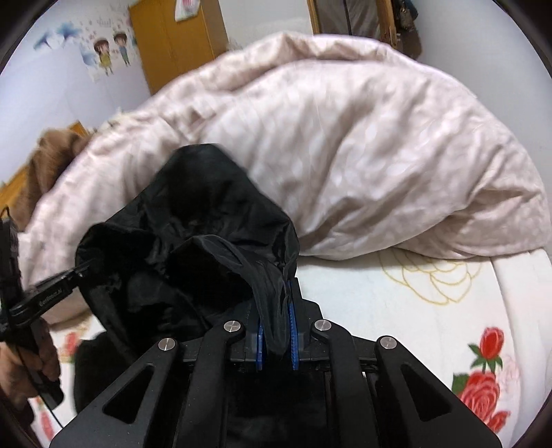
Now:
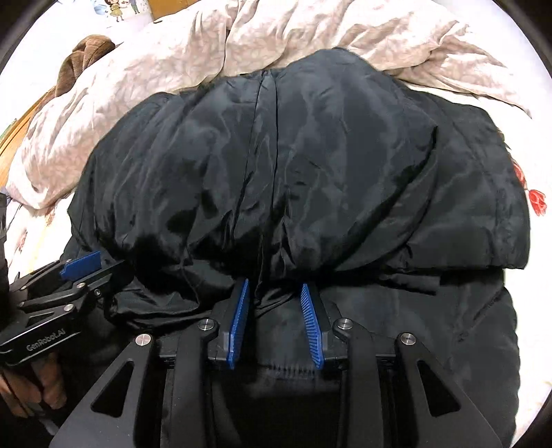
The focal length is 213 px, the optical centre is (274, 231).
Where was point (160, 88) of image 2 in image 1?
hidden
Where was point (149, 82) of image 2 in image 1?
hidden
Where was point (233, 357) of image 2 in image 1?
on the gripper
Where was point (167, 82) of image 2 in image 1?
hidden
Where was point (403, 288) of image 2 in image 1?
out of view
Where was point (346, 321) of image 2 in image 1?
on the gripper
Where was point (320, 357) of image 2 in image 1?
on the gripper
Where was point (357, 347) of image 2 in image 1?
on the gripper
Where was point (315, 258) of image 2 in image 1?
out of view
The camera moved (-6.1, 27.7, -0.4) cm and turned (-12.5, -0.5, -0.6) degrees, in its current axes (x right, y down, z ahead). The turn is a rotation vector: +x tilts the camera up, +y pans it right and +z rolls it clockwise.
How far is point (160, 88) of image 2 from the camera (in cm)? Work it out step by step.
Same point in image 1: hidden, so can't triangulate
Depth by eye ≈ 30.0 cm
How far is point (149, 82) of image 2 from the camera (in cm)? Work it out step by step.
Same point in image 1: hidden, so can't triangulate
Depth by eye ≈ 28.0 cm
